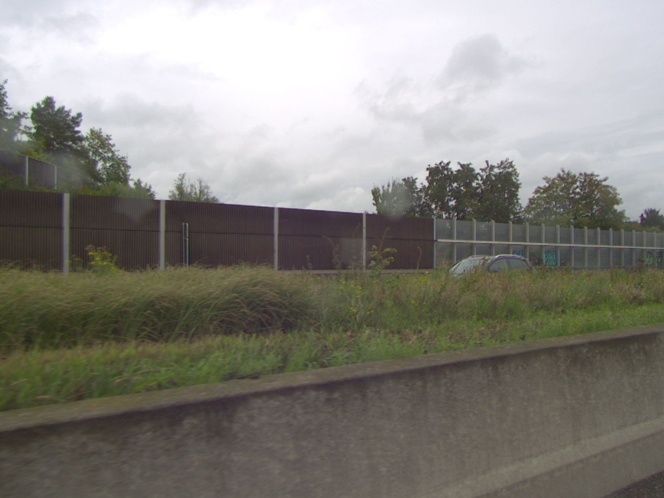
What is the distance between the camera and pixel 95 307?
10.5ft

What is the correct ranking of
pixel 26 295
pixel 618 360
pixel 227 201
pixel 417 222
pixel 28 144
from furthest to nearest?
pixel 28 144 > pixel 417 222 > pixel 227 201 > pixel 618 360 > pixel 26 295

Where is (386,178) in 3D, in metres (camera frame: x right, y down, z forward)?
(4.33, -5.43, 39.17)

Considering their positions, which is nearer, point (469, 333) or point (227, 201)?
point (469, 333)

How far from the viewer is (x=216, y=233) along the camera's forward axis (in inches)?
921

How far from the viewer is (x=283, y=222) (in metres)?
25.7

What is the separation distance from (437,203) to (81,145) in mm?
45497

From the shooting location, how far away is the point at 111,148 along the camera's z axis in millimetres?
62925

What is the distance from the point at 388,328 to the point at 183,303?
1.89 meters

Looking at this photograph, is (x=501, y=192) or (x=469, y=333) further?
(x=501, y=192)

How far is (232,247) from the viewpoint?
78.6 feet

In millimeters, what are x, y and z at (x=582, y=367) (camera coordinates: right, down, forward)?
(1643, 755, 3299)

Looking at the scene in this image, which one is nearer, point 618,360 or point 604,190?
point 618,360

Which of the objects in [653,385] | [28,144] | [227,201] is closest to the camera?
[653,385]

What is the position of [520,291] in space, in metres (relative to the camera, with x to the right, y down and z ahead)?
(2.34, 0.51, 6.18)

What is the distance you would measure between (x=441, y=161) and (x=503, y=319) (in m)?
67.8

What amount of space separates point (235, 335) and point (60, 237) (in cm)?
1915

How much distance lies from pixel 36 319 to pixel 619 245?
5154 centimetres

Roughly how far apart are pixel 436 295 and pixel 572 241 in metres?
40.5

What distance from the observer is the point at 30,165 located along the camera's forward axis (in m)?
37.4

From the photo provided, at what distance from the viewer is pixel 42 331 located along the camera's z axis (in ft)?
9.79

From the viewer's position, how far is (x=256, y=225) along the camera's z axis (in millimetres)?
24700

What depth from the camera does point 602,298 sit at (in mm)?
6690
